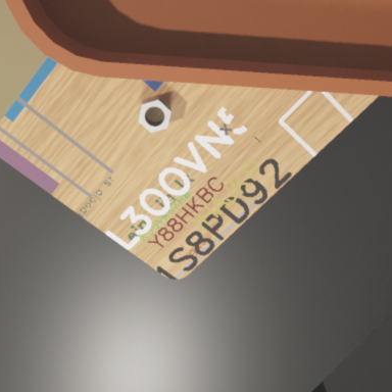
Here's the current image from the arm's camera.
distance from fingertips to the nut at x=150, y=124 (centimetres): 18
